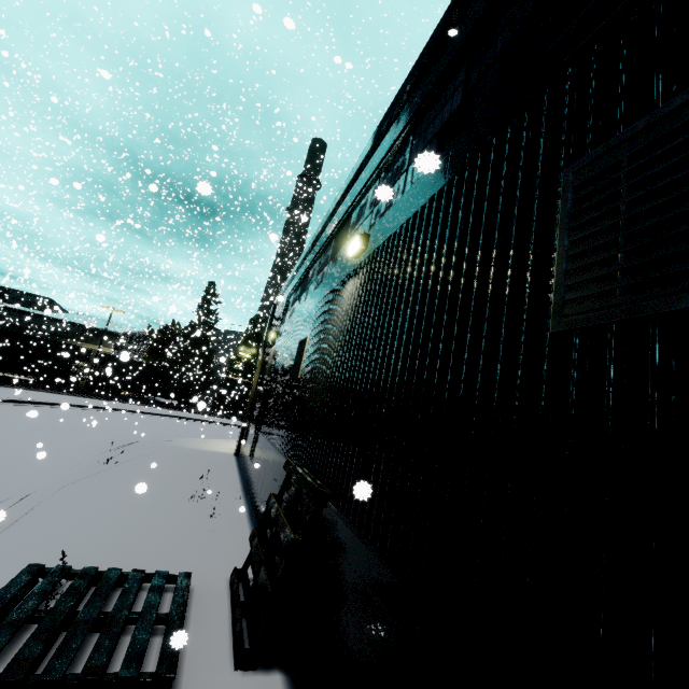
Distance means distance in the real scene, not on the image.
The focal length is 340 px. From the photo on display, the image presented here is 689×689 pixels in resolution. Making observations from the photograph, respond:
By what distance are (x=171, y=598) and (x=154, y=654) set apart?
1.05 m

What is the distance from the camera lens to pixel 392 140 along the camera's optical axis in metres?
5.68

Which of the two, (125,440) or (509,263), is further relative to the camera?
(125,440)

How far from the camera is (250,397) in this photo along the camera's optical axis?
16781mm

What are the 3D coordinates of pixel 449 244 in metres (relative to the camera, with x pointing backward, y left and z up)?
(-3.09, -0.94, 0.89)

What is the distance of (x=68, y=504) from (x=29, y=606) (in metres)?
4.04

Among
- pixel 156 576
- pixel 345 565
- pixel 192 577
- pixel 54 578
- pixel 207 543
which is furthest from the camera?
pixel 207 543

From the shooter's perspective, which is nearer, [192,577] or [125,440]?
[192,577]

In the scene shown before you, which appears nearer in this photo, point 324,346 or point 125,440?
point 324,346

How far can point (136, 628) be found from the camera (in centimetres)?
362

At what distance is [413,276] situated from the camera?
361 cm

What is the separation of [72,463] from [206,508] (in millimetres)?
5643

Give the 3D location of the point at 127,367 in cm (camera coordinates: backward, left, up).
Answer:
(-3834, 2414, -258)

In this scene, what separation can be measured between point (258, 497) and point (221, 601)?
3950 millimetres

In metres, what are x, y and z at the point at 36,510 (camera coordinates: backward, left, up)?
(-6.33, 5.67, -3.06)

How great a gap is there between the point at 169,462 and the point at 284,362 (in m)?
6.04

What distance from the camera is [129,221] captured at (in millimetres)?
6918

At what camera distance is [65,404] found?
21.0 ft

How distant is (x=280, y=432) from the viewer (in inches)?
323

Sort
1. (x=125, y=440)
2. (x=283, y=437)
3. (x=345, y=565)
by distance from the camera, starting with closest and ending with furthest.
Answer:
(x=345, y=565), (x=283, y=437), (x=125, y=440)

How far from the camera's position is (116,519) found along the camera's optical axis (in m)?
6.68

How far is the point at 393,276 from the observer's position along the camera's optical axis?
4.13m

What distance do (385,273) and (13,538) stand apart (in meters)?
6.81
